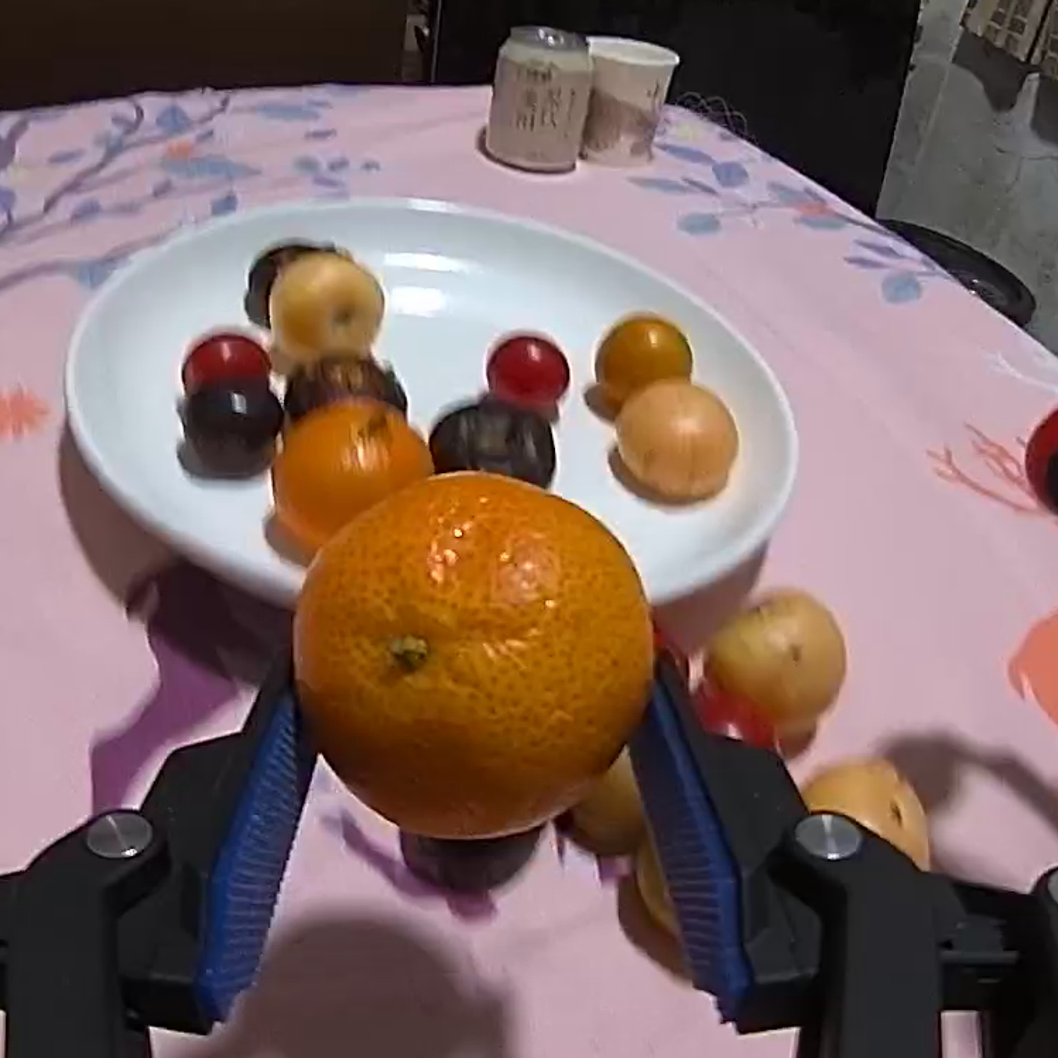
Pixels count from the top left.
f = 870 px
Question: Wider than 2 cm? I mean the orange @ x=471, y=633. Format: JSON
Answer: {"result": true}

Question: what depth is the red tomato @ x=219, y=359 at
Report lengths in cm. Format: JSON
Answer: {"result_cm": 27.9}

Question: Give an estimate of the distance between the yellow fruit @ x=777, y=658 and the orange @ x=471, y=633. Report lengths in cm. Format: JSON
Answer: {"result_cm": 14.4}

Question: If you measured from the camera, would the orange @ x=471, y=633 or the white plate be closer? Format: JSON
Answer: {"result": "orange"}

Question: Find the distance between the yellow fruit @ x=777, y=658 and the camera. Report lengths in cm. Format: JSON
Answer: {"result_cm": 21.1}

